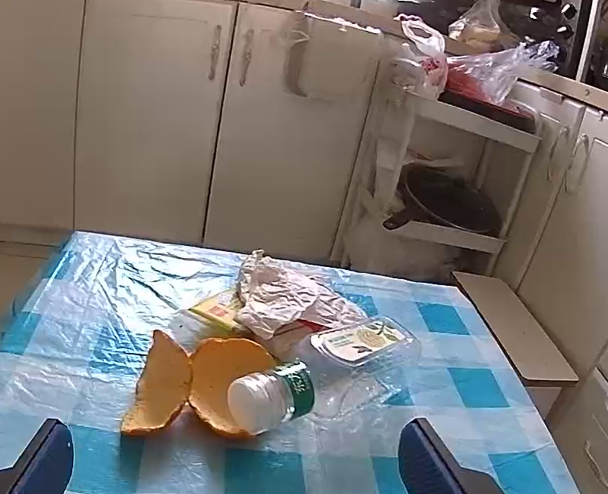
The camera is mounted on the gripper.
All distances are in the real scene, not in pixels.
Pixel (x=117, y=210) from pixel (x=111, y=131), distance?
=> 22.3 cm
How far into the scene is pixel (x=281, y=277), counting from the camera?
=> 44.3 cm
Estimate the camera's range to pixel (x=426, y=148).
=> 121.4 cm
